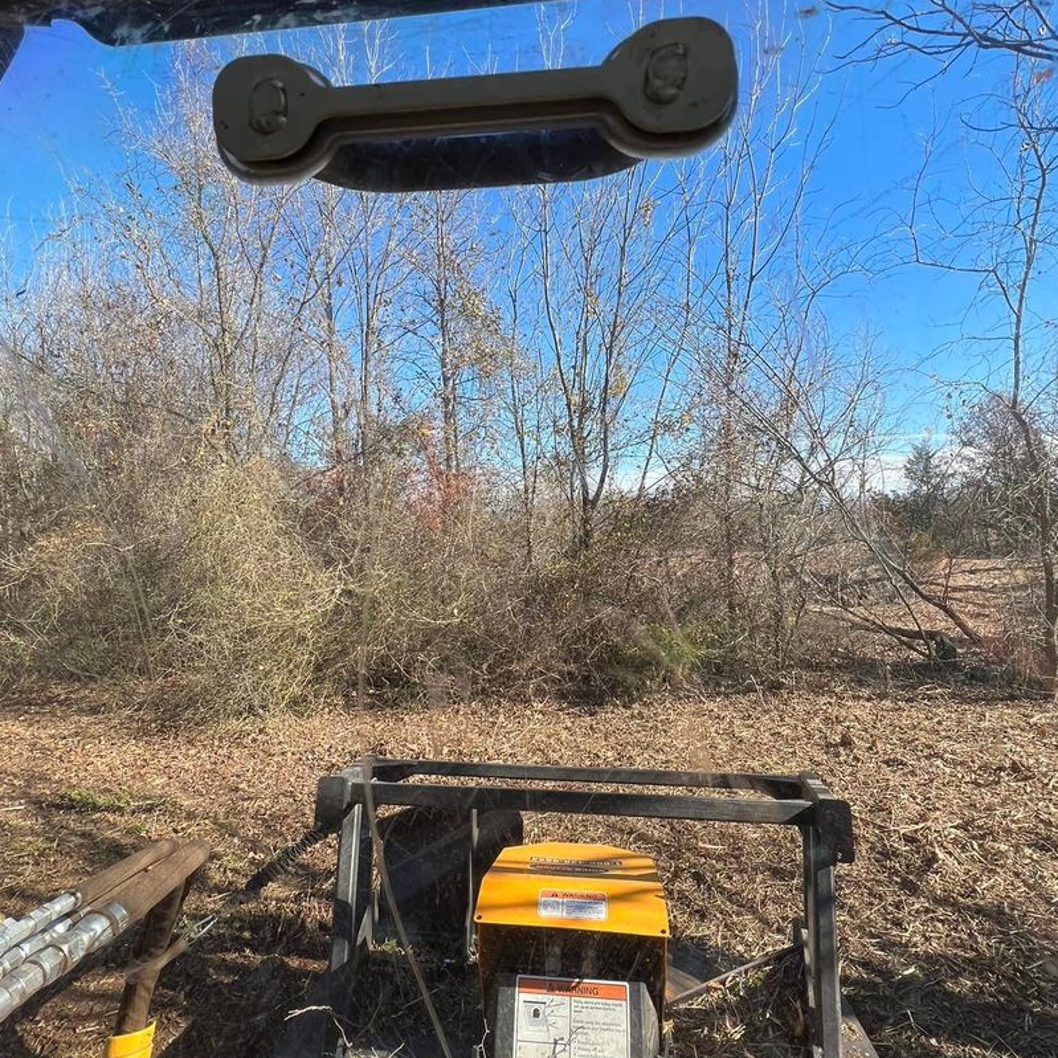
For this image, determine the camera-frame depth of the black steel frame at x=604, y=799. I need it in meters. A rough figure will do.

The depth is 1.93 meters.

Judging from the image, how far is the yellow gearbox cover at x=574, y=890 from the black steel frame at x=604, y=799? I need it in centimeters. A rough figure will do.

It comes to 19 centimeters.

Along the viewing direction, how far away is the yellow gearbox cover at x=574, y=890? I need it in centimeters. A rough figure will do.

Approximately 182 centimeters.

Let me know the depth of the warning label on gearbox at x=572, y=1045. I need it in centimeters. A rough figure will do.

Somewhere near 169 centimeters.

